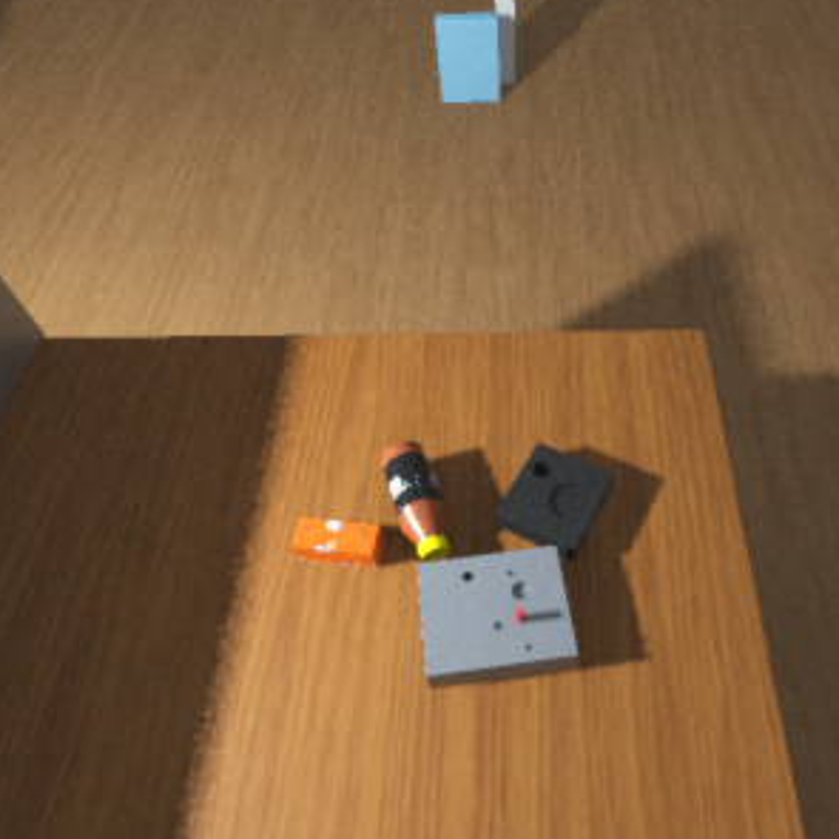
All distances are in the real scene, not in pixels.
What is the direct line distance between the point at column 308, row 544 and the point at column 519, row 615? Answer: 23.5 cm.
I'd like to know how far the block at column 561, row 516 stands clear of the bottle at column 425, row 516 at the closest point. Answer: 5.1 cm.
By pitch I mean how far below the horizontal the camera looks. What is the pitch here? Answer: 53 degrees.
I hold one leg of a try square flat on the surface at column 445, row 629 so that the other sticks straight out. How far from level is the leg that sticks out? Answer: 90 degrees.
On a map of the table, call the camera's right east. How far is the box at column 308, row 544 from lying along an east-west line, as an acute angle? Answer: 10 degrees.
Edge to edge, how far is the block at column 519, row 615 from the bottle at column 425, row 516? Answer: 1.1 cm.
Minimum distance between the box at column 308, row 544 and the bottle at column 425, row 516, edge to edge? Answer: 2.1 cm.
